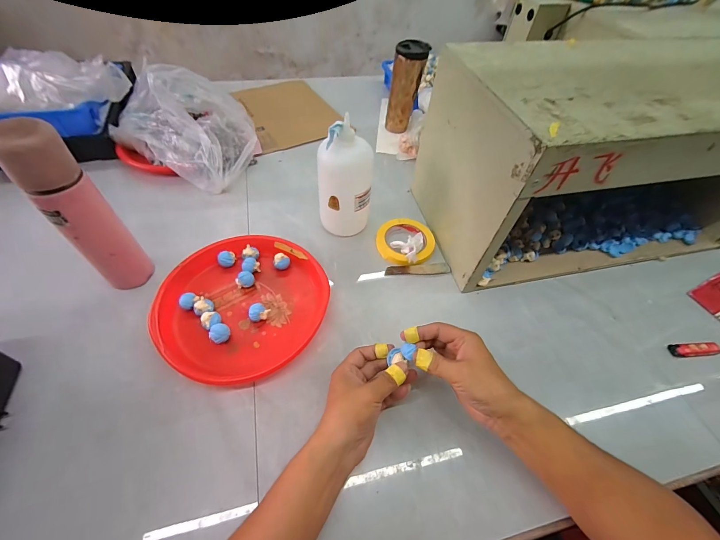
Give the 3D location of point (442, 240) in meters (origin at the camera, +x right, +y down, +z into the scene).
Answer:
(0.155, -0.055, 0.592)

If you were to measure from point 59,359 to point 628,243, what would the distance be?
95.2cm

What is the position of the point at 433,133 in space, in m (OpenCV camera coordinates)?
(0.131, -0.243, 0.559)

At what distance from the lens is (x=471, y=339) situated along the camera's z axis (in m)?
0.379

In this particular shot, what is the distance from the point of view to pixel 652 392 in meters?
0.454

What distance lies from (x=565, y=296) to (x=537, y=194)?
265 mm

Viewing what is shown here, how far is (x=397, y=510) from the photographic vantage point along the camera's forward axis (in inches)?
14.21

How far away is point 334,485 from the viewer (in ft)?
1.071

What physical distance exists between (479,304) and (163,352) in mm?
483

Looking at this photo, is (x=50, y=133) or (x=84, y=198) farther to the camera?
(x=84, y=198)

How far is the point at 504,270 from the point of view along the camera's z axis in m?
0.562

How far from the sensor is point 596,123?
35.5 cm

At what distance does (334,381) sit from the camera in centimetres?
38.7

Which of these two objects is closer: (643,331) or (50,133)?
(50,133)

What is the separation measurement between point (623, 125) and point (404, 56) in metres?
0.504

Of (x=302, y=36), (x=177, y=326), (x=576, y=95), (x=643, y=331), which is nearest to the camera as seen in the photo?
(x=576, y=95)

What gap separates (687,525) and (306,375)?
1.397 ft

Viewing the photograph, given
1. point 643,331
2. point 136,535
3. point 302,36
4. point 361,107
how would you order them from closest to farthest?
point 136,535 → point 643,331 → point 361,107 → point 302,36

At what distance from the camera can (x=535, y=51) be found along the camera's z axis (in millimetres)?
474

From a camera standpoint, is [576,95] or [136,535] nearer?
[136,535]

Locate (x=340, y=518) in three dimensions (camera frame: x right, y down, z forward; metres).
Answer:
(-0.022, 0.277, 0.351)

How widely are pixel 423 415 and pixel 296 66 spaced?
6.757 feet

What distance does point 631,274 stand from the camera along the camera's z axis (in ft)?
1.936
